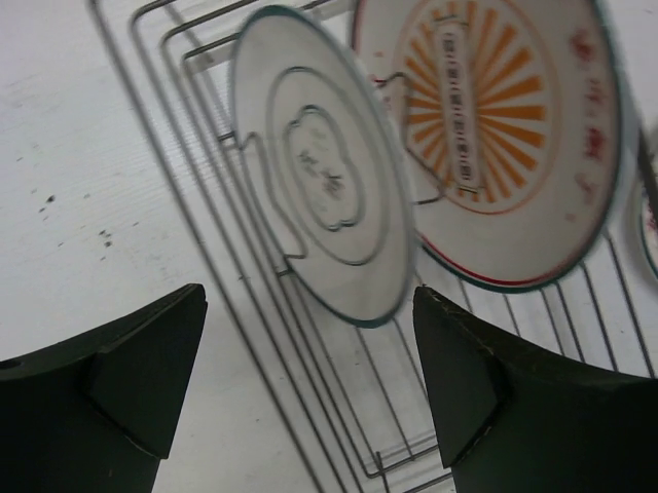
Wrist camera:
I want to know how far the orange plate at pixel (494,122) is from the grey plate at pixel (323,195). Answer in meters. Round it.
Around 0.10 m.
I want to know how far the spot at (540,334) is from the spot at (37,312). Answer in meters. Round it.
Around 0.43 m.
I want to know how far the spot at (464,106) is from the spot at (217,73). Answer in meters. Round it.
Around 0.19 m.
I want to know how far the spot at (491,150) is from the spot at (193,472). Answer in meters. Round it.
Around 0.35 m.
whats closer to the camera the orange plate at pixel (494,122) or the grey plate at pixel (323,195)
That's the orange plate.
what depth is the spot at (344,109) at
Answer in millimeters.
Estimated at 183 mm.
